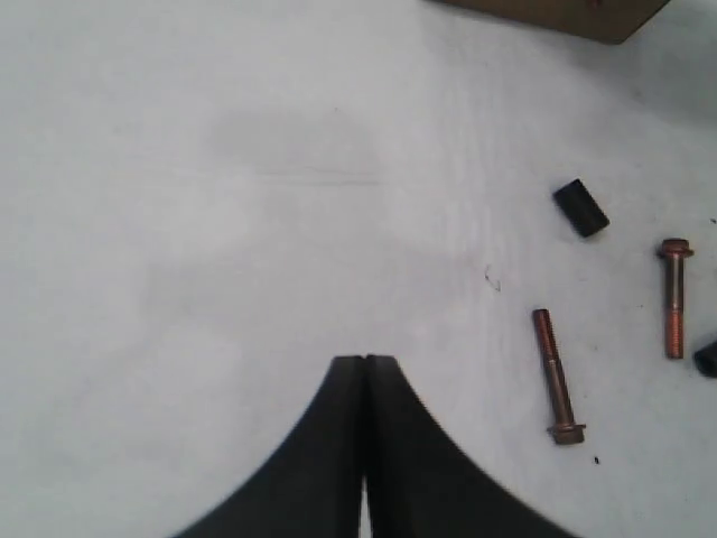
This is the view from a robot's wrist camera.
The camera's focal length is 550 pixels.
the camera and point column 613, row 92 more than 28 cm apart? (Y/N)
Y

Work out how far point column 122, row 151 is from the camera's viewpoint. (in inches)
12.0 in

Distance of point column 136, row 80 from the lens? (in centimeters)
31.6 cm

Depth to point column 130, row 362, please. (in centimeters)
27.9 cm

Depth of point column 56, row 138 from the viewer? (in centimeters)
29.9 cm

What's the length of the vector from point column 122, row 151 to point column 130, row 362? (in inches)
4.5 in

